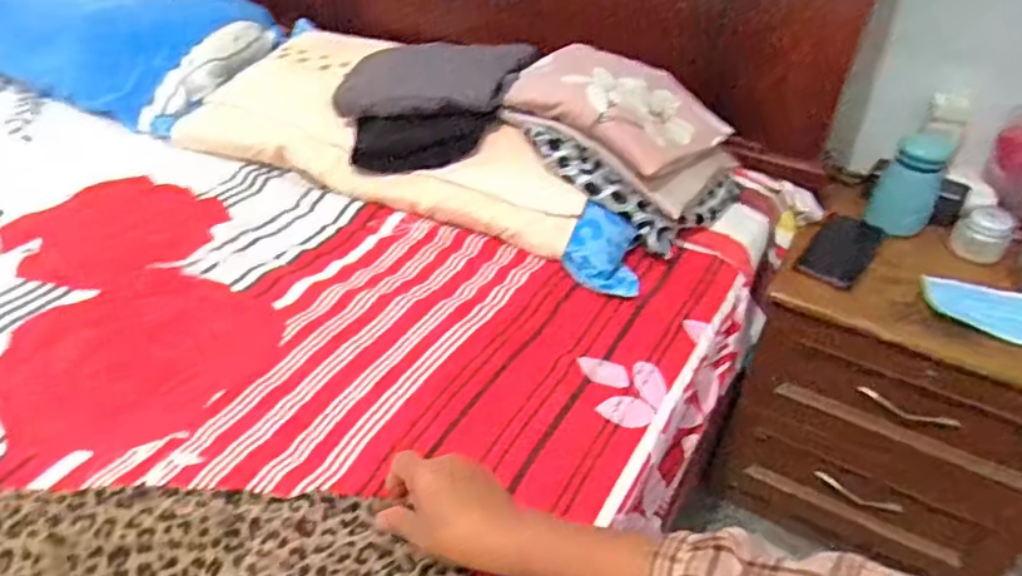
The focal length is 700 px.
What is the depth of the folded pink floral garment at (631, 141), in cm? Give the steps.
Endpoints: (532, 63), (719, 174)
True size ≈ 28.0 cm
Apparent size = √((719 − 532)² + (174 − 63)²) = 217 px
Distance = focal length × true size ÷ apparent size = 700 × 28.0 ÷ 217 = 90.3 cm
